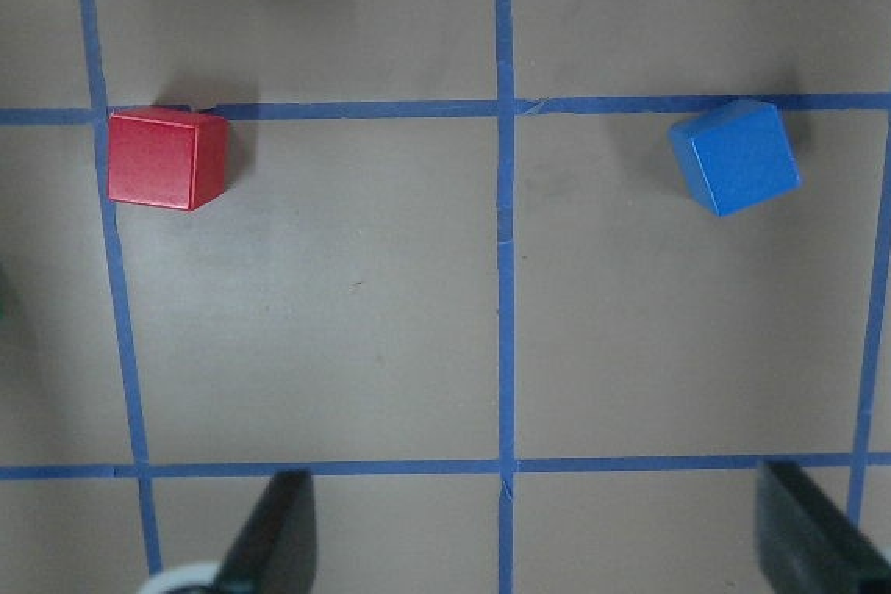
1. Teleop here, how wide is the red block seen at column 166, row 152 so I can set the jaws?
Roughly 6.2 cm
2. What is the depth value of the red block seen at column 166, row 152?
Roughly 39.7 cm
